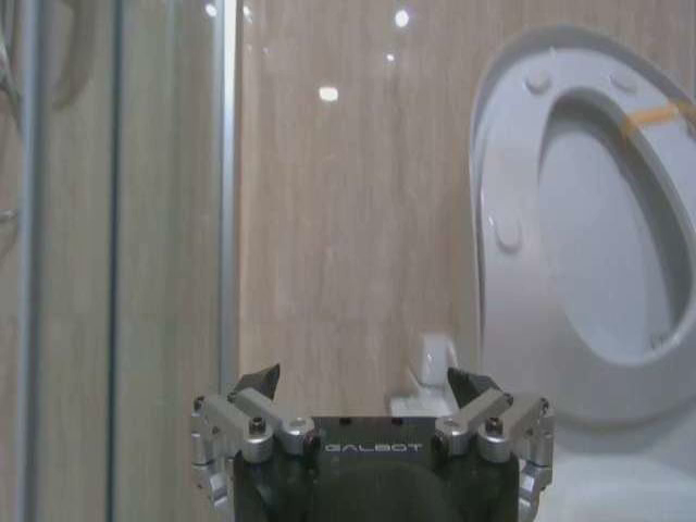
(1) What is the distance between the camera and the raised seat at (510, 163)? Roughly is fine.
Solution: 50 centimeters.
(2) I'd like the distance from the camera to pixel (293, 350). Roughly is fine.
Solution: 78 centimeters.
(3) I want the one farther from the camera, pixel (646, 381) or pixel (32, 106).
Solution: Pixel (646, 381).
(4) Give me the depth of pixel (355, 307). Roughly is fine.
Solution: 79 centimeters.
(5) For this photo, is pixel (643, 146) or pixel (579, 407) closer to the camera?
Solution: Pixel (579, 407).
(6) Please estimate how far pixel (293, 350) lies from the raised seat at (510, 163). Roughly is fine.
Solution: 51 centimeters.
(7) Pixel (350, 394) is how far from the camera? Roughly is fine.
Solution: 78 centimeters.
